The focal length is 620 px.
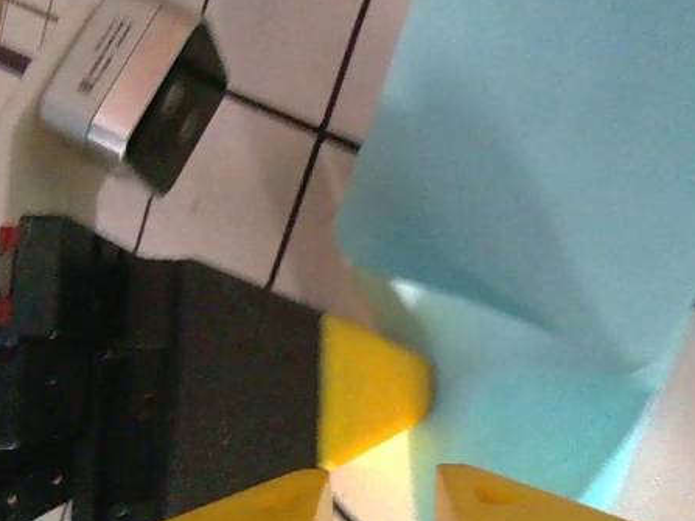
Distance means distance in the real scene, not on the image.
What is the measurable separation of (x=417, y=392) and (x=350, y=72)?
103 millimetres

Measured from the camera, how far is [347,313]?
0.19 meters

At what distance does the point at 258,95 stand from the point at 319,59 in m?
0.03

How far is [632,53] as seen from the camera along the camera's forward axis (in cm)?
13.2

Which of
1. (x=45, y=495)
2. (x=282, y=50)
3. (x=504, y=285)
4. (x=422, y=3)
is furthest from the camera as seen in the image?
(x=282, y=50)

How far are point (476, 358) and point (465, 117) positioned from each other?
2.49 inches

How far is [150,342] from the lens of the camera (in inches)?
5.49

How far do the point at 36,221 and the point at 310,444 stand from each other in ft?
0.23

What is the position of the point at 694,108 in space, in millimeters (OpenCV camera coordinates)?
(70, -31, 122)

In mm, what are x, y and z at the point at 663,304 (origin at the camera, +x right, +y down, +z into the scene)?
(65, 9, 123)

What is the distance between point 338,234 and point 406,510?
0.08 meters

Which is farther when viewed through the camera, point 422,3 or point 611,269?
point 422,3

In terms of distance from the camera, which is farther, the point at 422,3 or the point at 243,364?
the point at 422,3

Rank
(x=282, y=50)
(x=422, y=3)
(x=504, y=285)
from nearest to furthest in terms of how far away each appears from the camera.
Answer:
(x=504, y=285), (x=422, y=3), (x=282, y=50)

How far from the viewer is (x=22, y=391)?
4.37 inches

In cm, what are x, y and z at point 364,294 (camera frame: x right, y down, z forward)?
(0.5, 1.0, 18.2)

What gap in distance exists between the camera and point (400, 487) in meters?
0.17

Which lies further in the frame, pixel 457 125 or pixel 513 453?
pixel 457 125

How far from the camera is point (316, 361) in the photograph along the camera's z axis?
0.14 meters

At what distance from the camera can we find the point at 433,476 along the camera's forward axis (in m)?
0.16

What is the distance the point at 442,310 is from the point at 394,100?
64mm

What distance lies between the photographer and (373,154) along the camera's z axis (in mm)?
185

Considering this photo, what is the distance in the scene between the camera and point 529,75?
15.0 cm
